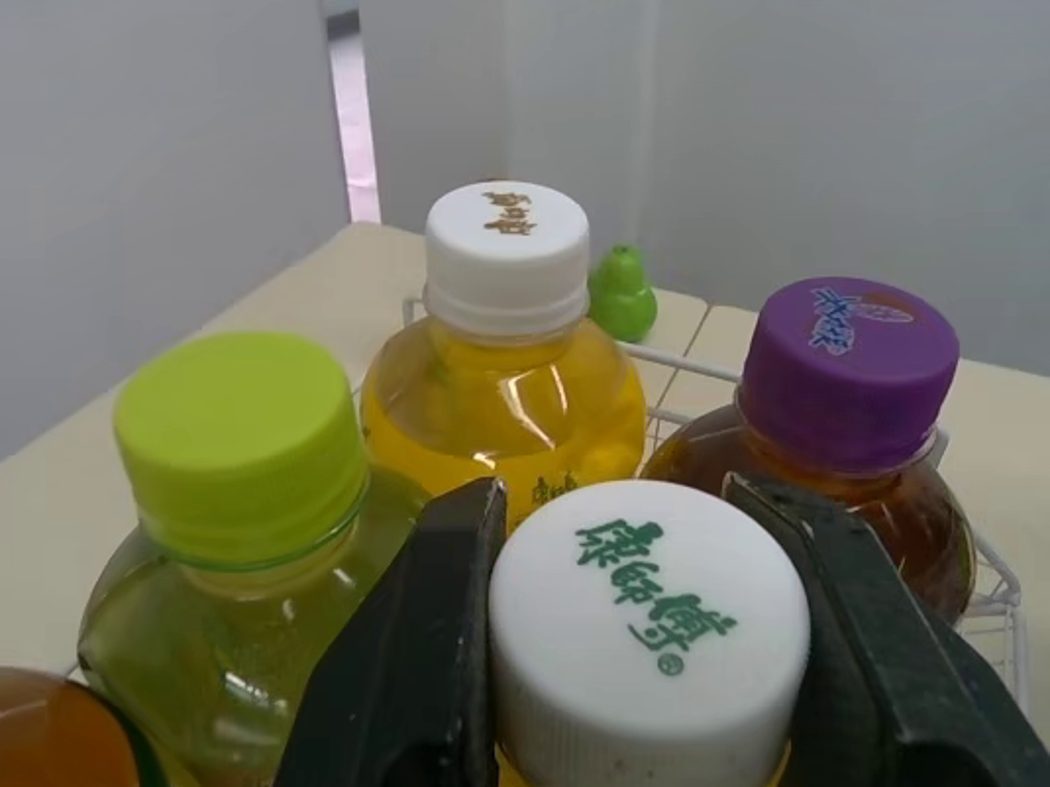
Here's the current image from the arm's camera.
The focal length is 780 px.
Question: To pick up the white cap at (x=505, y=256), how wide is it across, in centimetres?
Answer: Probably around 3.0 cm.

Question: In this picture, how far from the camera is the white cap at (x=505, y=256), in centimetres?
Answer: Roughly 13.8 cm.

